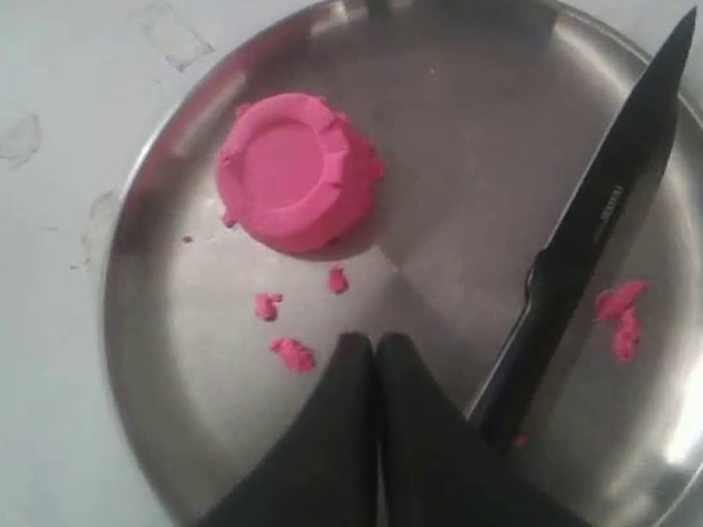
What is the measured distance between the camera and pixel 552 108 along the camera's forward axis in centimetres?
27.3

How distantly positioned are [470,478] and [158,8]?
0.329m

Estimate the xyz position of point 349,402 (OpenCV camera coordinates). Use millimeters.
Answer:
(0, 22, 101)

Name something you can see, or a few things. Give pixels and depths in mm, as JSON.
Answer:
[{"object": "pink dough", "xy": [293, 171], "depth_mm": 254}, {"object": "black knife", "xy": [602, 215], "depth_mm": 255}, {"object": "steel plate", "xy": [465, 106], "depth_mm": 282}]

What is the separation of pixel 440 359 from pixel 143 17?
24.0 centimetres

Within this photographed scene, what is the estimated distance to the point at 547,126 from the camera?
27.2 centimetres

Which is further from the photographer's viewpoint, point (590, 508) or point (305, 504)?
point (590, 508)

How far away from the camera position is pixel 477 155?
0.277 metres

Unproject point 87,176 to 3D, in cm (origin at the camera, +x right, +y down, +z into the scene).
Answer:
(-13.0, -4.3, 31.9)

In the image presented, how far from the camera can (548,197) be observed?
0.865 ft

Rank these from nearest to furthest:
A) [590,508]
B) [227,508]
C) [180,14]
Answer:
[227,508] < [590,508] < [180,14]

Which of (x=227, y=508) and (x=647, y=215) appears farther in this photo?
(x=647, y=215)

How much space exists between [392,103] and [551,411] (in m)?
0.147

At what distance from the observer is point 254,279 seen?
28.0cm

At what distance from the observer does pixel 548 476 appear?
0.786ft

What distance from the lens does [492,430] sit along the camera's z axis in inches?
9.42

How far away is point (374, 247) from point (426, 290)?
0.095 feet

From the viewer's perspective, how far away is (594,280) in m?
0.256
